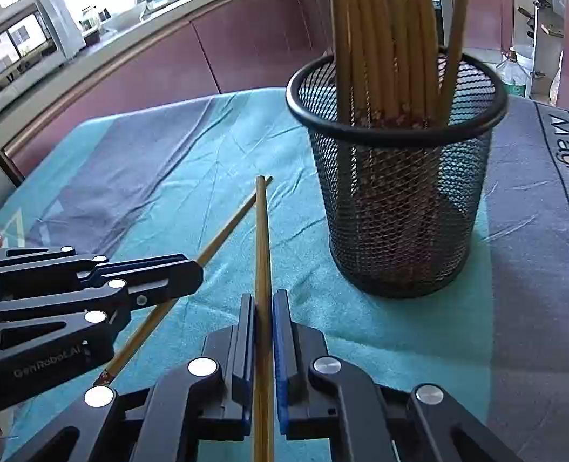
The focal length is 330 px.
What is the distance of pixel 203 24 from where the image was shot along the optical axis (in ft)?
3.026

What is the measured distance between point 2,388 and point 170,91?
37.10 inches

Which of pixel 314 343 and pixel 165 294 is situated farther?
pixel 165 294

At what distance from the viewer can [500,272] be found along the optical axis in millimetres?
145

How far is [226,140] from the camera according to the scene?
28.6 centimetres

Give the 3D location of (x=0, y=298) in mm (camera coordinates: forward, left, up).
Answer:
(108, 129, -33)

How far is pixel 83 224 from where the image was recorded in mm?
261

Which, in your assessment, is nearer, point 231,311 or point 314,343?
point 314,343

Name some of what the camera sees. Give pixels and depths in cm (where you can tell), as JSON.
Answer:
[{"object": "black mesh cup", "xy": [398, 216]}, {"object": "microwave", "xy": [15, 43], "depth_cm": 51.7}]

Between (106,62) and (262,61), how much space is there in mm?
847

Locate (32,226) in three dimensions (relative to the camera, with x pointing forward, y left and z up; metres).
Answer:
(0.289, 0.276, 0.003)

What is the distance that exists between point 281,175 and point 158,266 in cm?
12.1

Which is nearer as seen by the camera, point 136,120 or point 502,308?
point 502,308

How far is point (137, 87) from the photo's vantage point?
73.9cm

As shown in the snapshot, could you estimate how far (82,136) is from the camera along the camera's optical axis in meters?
0.404

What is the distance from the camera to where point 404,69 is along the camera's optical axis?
13.0cm

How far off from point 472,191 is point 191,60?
1.015 meters

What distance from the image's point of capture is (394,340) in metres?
0.141
